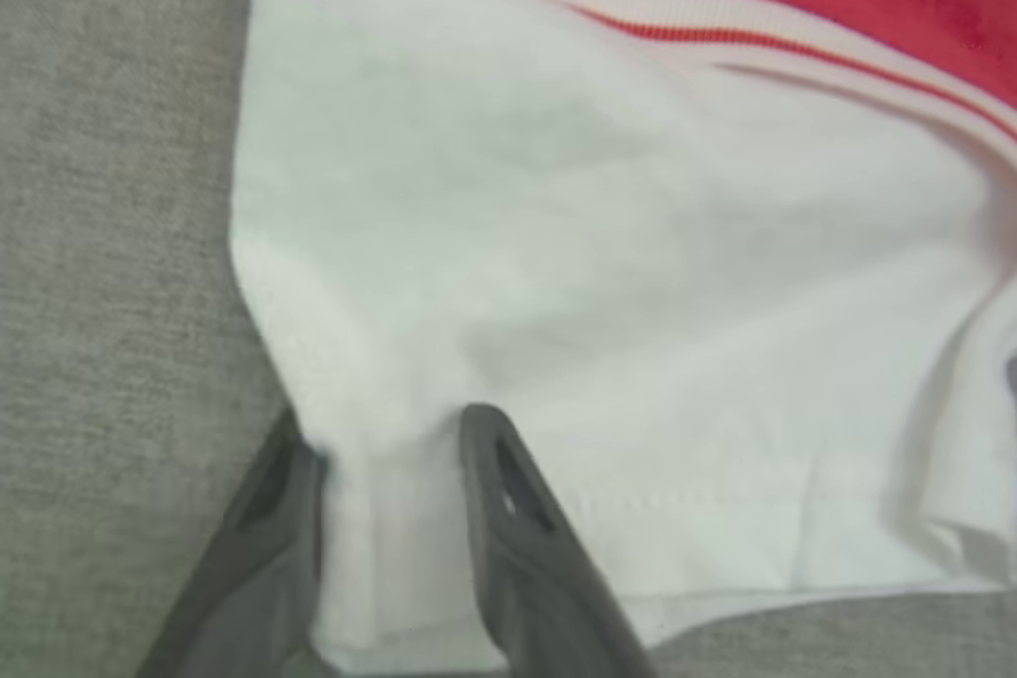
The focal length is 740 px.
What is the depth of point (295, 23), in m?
0.098
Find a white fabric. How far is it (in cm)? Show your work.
Position in the image: (617, 239)
Opposite edges: (241, 289), (1014, 355)
Span in the image = sqrt((1014 - 241)^2 + (355 - 289)^2) = 776 px
Actual span: about 11.7 cm
Distance = focal length * actual span / span in the image = 740 * 11.7 / 776 = 11.2 cm
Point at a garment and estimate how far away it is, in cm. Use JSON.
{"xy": [698, 163], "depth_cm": 10.0}
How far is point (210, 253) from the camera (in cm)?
10.5
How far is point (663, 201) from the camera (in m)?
0.101
